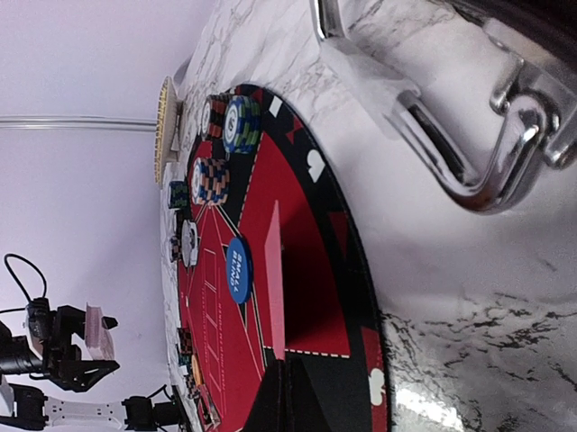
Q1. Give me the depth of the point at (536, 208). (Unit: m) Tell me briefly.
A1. Close to 0.056 m.

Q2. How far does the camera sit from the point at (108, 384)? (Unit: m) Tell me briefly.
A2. Depth: 0.754 m.

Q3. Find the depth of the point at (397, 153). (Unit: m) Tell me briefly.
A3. 0.098 m or so.

